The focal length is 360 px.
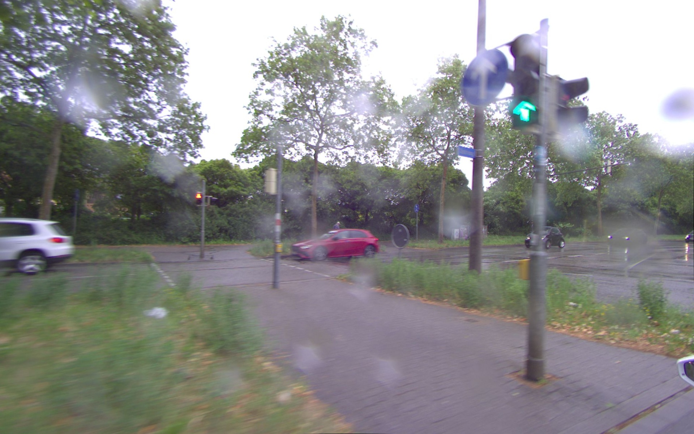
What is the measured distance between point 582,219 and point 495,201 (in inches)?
925

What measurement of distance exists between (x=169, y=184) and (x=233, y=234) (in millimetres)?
5912

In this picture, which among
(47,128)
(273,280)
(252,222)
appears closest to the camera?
(273,280)

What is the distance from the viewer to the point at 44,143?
17389mm

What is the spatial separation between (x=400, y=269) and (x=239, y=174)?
66.4 ft

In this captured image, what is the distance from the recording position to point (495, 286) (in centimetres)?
696

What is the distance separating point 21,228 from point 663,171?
5349cm

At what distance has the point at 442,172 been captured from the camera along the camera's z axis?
83.4 feet

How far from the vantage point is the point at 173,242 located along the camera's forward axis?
66.5ft

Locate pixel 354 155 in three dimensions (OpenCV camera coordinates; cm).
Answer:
(32, -381, 2204)

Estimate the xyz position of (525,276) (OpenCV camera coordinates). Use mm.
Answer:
(1731, 541, 3516)

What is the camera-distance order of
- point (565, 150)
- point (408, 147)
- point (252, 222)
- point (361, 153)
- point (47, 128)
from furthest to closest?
1. point (565, 150)
2. point (408, 147)
3. point (252, 222)
4. point (361, 153)
5. point (47, 128)

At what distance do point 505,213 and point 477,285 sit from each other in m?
36.4

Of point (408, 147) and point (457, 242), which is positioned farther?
point (408, 147)

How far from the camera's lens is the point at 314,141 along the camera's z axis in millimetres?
20054

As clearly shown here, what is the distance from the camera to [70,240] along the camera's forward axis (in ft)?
37.2

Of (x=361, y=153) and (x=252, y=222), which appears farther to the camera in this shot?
(x=252, y=222)

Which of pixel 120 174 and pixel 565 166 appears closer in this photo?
pixel 120 174

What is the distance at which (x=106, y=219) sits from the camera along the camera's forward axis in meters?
23.3

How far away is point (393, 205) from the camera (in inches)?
1216

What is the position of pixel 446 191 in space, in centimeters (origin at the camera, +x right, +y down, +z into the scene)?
(839, -230, 3086)

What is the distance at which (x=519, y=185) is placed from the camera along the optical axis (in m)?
34.5

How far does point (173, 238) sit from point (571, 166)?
34.2 m
